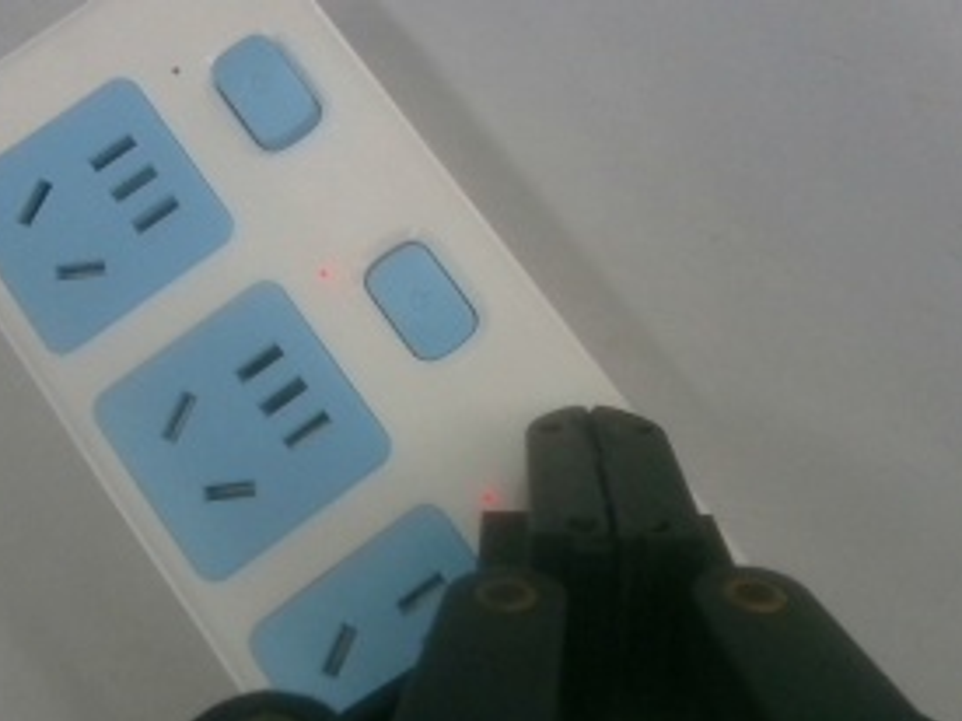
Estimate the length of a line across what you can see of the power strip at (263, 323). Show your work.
Real span ≈ 6.9 cm
Opposite edges: (81, 447), (461, 190)
Apparent span = √((461 - 81)² + (447 - 190)²) = 459 px
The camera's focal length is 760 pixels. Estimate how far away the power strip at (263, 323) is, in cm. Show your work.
Depth = focal length · real span / apparent span = 760 · 6.9 / 459 = 11.4 cm
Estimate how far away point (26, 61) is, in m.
0.121
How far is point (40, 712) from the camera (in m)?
0.136
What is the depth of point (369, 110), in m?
0.119
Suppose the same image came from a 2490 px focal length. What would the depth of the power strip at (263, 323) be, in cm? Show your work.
Depth = focal length · real span / apparent span = 2490 · 6.9 / 459 = 37.4 cm
